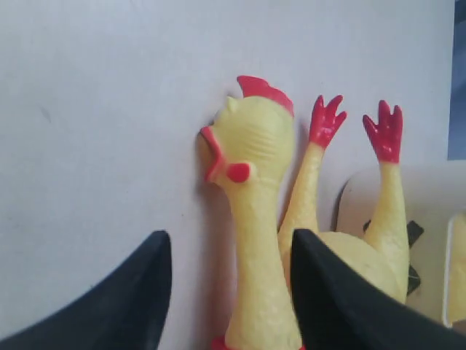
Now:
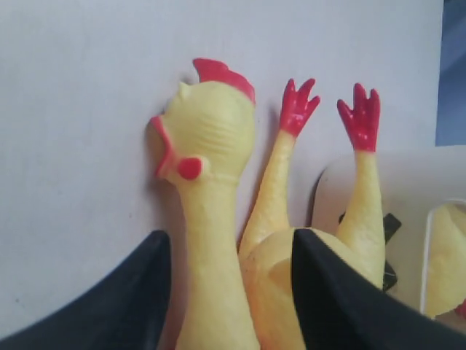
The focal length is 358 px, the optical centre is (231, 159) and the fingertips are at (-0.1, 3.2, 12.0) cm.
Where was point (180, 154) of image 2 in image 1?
[229, 160]
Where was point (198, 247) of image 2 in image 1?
[246, 242]
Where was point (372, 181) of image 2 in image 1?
[396, 190]
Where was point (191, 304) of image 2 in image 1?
[241, 293]
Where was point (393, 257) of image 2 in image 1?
[416, 261]
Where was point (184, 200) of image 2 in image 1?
[232, 200]
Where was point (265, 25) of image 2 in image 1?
[297, 46]
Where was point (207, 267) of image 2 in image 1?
[255, 260]
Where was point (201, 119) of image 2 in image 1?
[248, 129]
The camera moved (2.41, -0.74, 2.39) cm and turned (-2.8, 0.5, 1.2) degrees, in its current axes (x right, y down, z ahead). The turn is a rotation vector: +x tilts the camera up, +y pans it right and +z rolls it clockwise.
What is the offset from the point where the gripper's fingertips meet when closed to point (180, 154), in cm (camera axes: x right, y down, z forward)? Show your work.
In image 1: (229, 160)
Lens distortion: small
With the camera's turn undone = (229, 160) rotated by (2.8, -0.5, -1.2) degrees = (226, 143)
Shift in x = 226 − 180 = 46 px
Pixels from centre = 226 − 231 = -5 px
Depth = (focal length × move right − pixels from centre × move ahead) ÷ shift = (358 × 2.41 − (-5) × 2.39) ÷ 46 = (862.78 − (-11.95)) ÷ 46 = 874.73 ÷ 46 = 19.0 cm
Right of the camera = (x − centre x) × depth ÷ focal length = (180 − 231) × 19.0 ÷ 358 = -2.7 cm
Down from the camera = (y − centre y) × depth ÷ focal length = (154 − 159) × 19.0 ÷ 358 = -0.3 cm
Offset = (right, down, depth) − fingertips = (-2.7, -0.3, 19.0) − (-0.1, 3.2, 12.0) = (-2.6, -3.5, 7.0) cm
Is that point where the fingertips would close? no
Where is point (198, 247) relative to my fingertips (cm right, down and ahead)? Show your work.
In image 1: (246, 242)
Lens distortion: small
With the camera's turn undone = (246, 242) rotated by (2.8, -0.5, -1.2) degrees = (244, 223)
Shift in x = 244 − 198 = 46 px
Pixels from centre = 244 − 231 = 13 px
Depth = (focal length × move right − pixels from centre × move ahead) ÷ shift = (358 × 2.41 − 13 × 2.39) ÷ 46 = (862.78 − 31.07) ÷ 46 = 831.71 ÷ 46 = 18.1 cm
Right of the camera = (x − centre x) × depth ÷ focal length = (198 − 231) × 18.1 ÷ 358 = -1.7 cm
Down from the camera = (y − centre y) × depth ÷ focal length = (247 − 159) × 18.1 ÷ 358 = 4.4 cm
Offset = (right, down, depth) − fingertips = (-1.7, 4.4, 18.1) − (-0.1, 3.2, 12.0) = (-1.6, 1.2, 6.1) cm
Is that point where the fingertips would close? no
